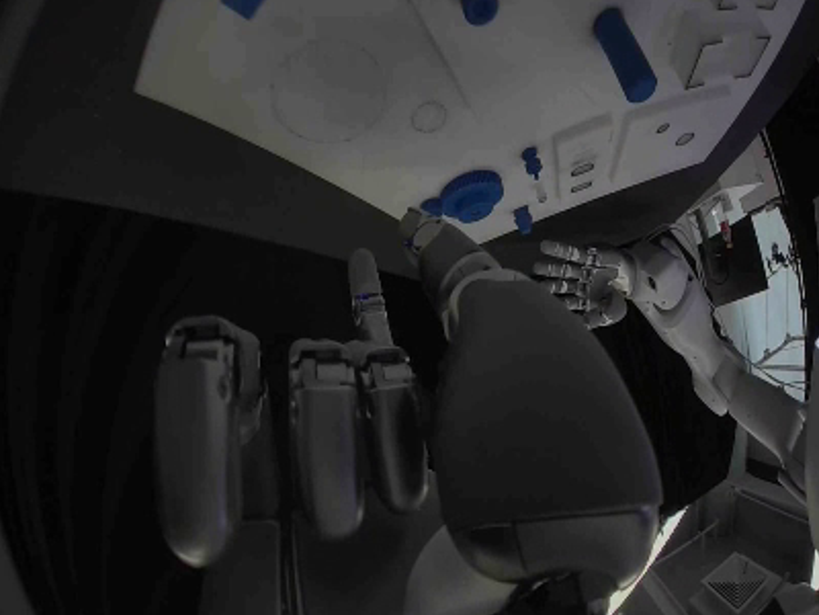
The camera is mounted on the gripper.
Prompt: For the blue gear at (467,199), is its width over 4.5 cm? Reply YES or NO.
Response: YES

